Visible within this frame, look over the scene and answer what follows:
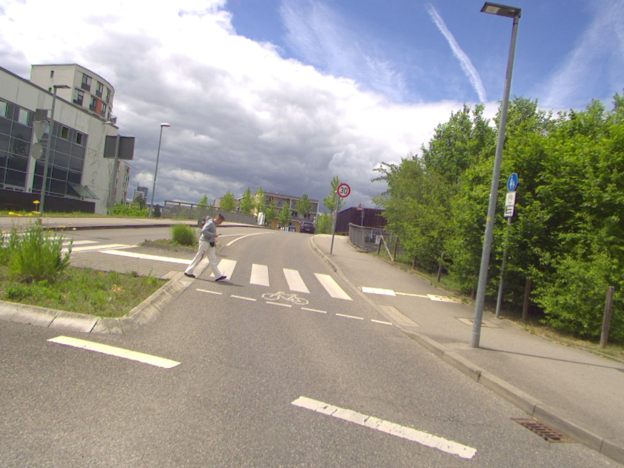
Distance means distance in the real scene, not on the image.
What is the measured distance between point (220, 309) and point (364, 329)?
247cm

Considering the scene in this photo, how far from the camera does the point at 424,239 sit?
1755 centimetres

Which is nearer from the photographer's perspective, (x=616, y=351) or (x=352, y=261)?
(x=616, y=351)

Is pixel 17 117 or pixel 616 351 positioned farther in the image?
pixel 17 117

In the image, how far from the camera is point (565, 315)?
9414mm

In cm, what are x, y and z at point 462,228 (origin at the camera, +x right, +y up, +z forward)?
(405, 13, 1294)

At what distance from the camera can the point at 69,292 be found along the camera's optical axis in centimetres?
715

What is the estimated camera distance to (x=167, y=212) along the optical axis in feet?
110

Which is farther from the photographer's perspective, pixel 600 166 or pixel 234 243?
pixel 234 243

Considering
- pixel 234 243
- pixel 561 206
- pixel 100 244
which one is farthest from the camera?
pixel 234 243

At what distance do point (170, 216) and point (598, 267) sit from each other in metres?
29.5

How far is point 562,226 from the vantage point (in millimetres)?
10529

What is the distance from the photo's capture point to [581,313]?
944cm

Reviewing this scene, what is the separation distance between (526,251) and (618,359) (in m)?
3.94

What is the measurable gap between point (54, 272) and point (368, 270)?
35.5ft

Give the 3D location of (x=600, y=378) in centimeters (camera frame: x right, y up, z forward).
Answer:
(376, -181, 623)

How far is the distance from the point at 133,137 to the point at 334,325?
2239 cm

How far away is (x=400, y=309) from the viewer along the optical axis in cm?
1087

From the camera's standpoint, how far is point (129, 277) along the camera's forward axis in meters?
9.10

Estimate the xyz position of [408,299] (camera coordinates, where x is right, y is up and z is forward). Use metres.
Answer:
(2.50, -1.62, 12.36)

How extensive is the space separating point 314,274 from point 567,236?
24.6 feet

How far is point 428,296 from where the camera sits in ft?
43.1

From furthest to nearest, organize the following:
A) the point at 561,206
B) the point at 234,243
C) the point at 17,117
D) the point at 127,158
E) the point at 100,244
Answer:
the point at 17,117
the point at 127,158
the point at 234,243
the point at 100,244
the point at 561,206
